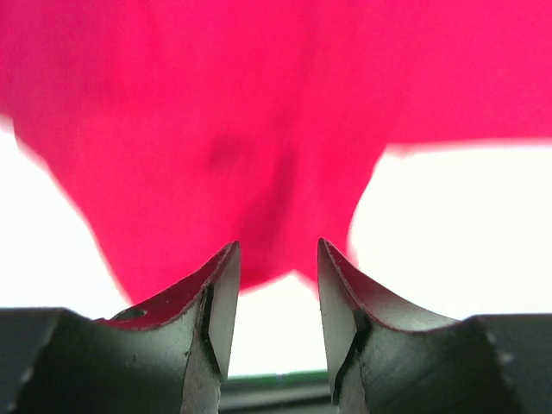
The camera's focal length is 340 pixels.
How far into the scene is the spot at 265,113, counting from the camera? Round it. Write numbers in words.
twenty centimetres
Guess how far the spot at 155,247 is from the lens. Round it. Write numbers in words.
twenty-one centimetres
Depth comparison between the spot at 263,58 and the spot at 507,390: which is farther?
the spot at 263,58
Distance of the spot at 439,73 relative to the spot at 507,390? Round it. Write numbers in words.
twenty-two centimetres
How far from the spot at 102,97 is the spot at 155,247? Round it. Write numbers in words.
nine centimetres
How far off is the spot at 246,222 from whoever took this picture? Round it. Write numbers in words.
twenty-one centimetres
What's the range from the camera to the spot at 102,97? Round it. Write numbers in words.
eighteen centimetres
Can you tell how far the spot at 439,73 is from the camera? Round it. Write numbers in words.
twenty-one centimetres
